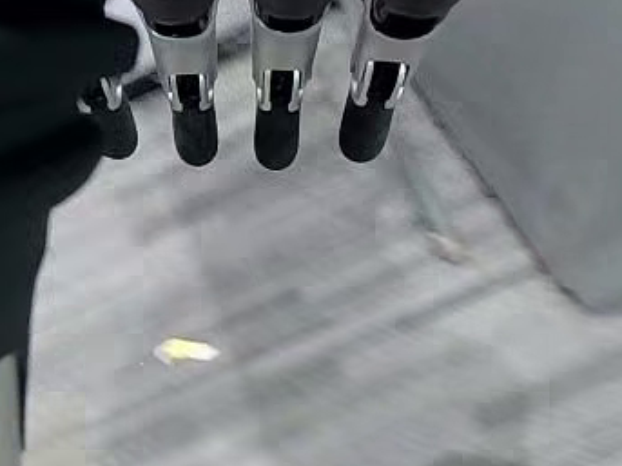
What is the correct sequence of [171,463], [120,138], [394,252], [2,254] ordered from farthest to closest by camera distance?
1. [394,252]
2. [171,463]
3. [120,138]
4. [2,254]

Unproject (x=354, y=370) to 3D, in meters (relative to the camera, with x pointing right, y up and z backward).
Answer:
(0.050, -0.162, -0.677)

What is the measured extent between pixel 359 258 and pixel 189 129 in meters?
0.59

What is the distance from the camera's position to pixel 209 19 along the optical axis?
139mm

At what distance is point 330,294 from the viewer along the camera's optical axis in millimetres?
731

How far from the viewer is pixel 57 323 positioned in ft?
2.49

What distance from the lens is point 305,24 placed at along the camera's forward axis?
150 millimetres

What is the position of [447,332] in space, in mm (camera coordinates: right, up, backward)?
(155, -117, -688)

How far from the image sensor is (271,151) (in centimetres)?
20.3

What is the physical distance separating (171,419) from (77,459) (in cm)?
12.8

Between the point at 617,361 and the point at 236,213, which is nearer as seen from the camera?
the point at 617,361

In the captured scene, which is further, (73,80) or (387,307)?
(387,307)

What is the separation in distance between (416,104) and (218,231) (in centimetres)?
33.5

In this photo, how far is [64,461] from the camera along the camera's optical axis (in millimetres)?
658

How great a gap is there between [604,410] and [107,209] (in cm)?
68.6

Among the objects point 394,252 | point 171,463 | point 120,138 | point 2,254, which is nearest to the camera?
point 2,254

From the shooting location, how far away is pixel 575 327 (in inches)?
26.49

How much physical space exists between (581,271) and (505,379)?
0.14m

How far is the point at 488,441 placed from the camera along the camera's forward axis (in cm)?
62.3

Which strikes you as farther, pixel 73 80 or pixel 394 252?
pixel 394 252

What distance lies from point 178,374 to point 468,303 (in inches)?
14.29

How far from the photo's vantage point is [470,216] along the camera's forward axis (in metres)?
0.76

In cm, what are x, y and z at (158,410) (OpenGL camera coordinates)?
(-18.9, -22.0, -67.8)
